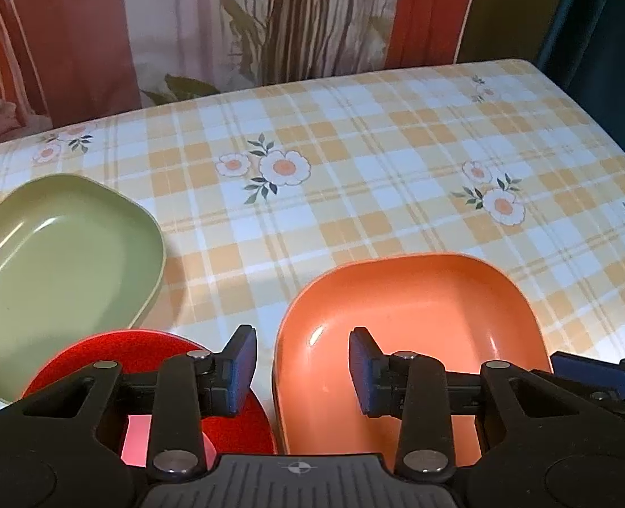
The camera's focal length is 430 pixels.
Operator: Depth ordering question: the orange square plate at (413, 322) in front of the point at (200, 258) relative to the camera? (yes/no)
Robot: yes
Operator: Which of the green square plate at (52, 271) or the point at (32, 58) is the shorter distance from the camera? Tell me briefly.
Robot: The green square plate at (52, 271).
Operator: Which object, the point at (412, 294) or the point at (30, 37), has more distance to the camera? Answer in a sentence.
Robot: It's the point at (30, 37).
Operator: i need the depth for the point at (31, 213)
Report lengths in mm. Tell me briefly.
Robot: 247 mm from the camera.
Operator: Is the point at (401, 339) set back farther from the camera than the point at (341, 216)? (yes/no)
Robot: no
